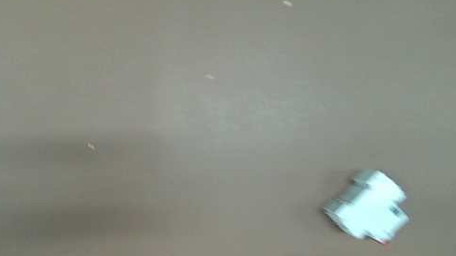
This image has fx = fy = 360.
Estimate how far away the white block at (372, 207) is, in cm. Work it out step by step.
Actual size: about 8.2 cm
Edge pixels: (346, 232), (397, 185)
Apparent size = sqrt((397 - 346)^2 + (232 - 185)^2) = 69 px
Distance = focal length * actual size / apparent size = 360 * 8.2 / 69 = 42.8 cm
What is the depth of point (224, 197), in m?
0.459
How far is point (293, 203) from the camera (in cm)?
46.3
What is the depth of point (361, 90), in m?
0.450
